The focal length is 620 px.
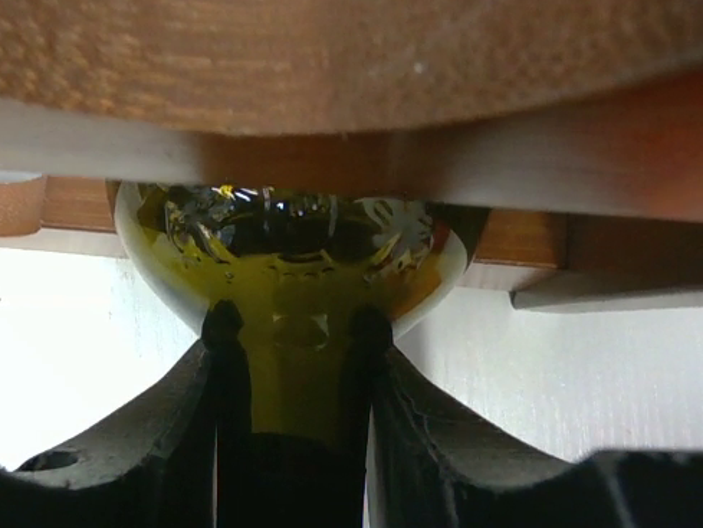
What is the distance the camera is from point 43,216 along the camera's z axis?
160mm

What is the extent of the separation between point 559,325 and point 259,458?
105 millimetres

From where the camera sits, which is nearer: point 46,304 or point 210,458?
point 210,458

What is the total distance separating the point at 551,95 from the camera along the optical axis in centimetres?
4.3

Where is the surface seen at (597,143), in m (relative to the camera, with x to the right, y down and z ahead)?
(0.018, -0.009, 0.049)

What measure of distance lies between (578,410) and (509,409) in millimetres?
19

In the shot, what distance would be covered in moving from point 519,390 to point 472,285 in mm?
32

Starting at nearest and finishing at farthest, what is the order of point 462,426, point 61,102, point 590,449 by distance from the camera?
point 61,102 < point 462,426 < point 590,449

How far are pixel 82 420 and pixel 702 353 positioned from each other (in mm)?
175

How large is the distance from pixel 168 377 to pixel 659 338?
0.136 metres

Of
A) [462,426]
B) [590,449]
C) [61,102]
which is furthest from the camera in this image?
[590,449]

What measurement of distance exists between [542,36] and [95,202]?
0.467 feet

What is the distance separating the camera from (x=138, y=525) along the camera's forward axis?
0.062 m

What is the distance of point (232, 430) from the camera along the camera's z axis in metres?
0.107

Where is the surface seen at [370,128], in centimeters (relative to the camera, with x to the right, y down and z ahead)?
(0.1, -1.0, 4.8)

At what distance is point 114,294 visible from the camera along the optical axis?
0.177 m

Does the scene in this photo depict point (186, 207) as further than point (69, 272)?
No

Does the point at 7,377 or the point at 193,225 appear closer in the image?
the point at 193,225

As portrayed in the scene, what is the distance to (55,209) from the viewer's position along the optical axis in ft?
0.527

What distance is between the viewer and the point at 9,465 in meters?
0.172

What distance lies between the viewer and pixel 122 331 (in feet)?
0.577

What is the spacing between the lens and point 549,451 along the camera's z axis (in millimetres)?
174

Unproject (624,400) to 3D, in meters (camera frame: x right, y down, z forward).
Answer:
(0.074, 0.038, 0.176)
